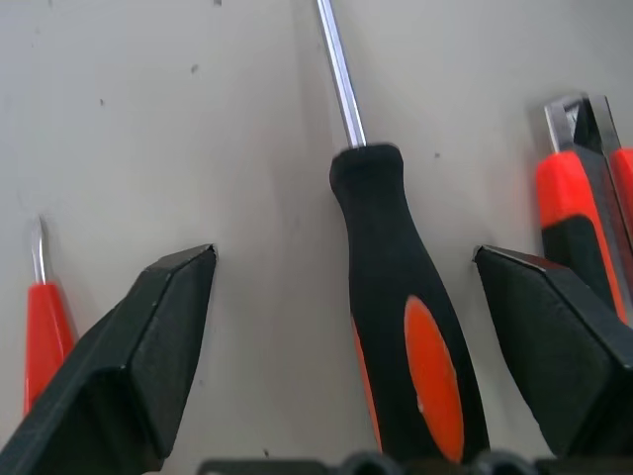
real length of the black-orange handle?
[A] 150 mm
[B] 70 mm
Answer: B
If you stretched a string from the black-orange handle straight to the slim orange screwdriver, how long would it be?
[A] 171 mm
[B] 325 mm
[C] 90 mm
[D] 617 mm
Answer: C
Could you tell me the width of the black-orange handle?
[A] 83 mm
[B] 21 mm
[C] 42 mm
[D] 11 mm
Answer: B
